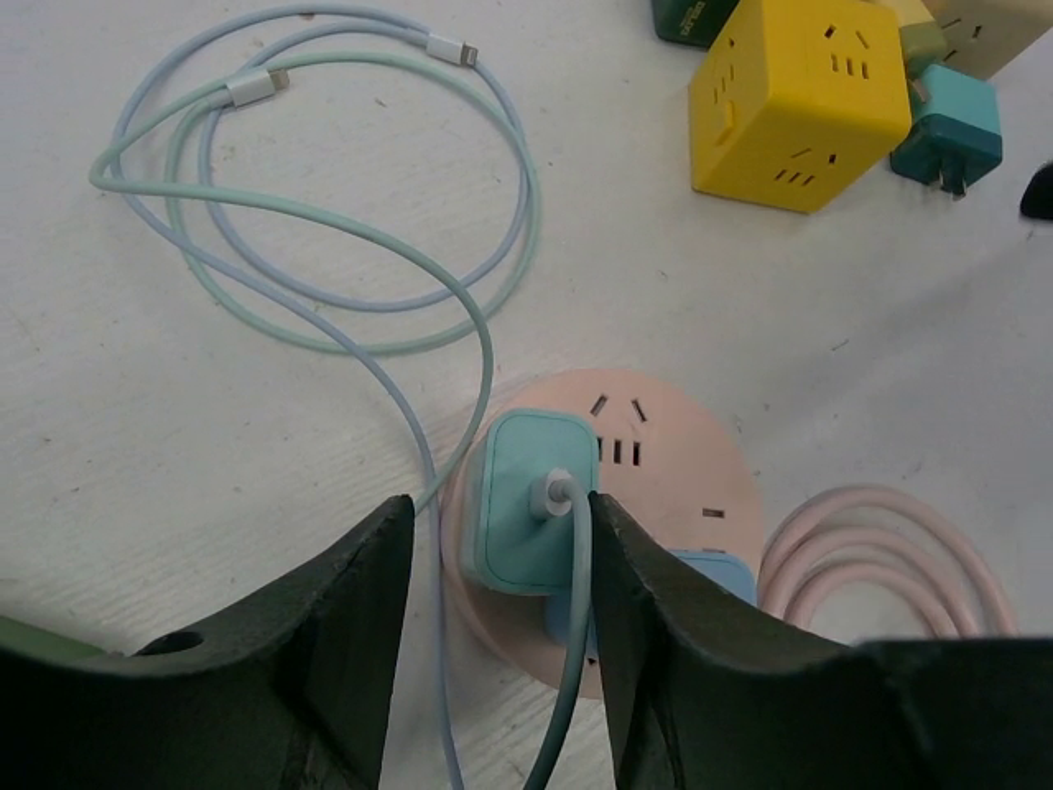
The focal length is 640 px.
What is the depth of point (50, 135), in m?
0.214
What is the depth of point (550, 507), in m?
0.140
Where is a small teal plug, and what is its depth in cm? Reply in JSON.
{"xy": [951, 147], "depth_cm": 28.2}
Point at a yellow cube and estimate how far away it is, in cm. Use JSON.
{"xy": [798, 89], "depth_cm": 22.0}
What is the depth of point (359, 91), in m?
0.246
